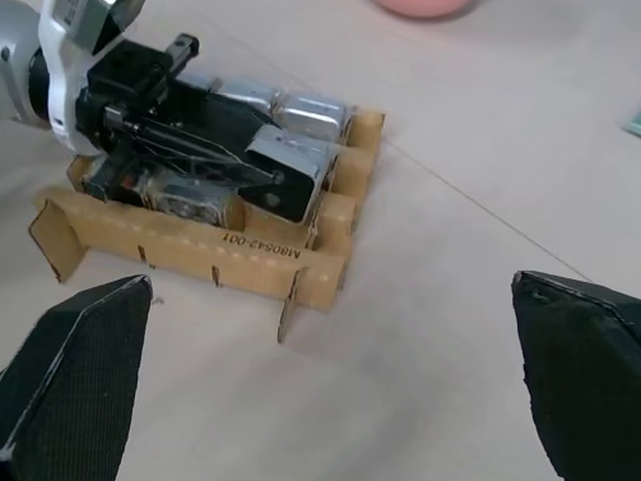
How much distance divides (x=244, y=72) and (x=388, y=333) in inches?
10.22

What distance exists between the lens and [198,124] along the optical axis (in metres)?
0.254

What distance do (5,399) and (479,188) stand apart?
35.6 cm

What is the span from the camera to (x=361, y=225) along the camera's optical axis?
1.103 ft

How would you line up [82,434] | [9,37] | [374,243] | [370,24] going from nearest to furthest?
[82,434]
[9,37]
[374,243]
[370,24]

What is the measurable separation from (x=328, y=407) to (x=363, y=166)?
0.456 ft

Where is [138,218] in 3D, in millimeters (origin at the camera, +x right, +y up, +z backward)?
(-101, 12, -272)

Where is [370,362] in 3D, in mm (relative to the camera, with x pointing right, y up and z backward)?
(27, -68, -279)

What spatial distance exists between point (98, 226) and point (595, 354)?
261mm

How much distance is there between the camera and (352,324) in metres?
0.292

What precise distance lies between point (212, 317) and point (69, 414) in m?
0.228

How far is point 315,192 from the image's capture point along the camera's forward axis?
9.80 inches

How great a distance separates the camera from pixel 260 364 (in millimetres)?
274

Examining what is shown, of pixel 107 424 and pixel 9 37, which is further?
pixel 9 37

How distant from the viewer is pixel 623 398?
0.069 metres

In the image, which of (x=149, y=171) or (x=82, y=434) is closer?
(x=82, y=434)

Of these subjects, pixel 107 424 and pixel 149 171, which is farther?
pixel 149 171

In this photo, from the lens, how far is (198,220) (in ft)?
0.900

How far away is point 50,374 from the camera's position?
0.060 m

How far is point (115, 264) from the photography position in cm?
29.5

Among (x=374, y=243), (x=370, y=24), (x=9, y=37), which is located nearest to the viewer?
(x=9, y=37)

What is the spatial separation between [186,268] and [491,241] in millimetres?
200

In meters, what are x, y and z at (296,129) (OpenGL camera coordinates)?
(-0.015, 0.069, -0.314)
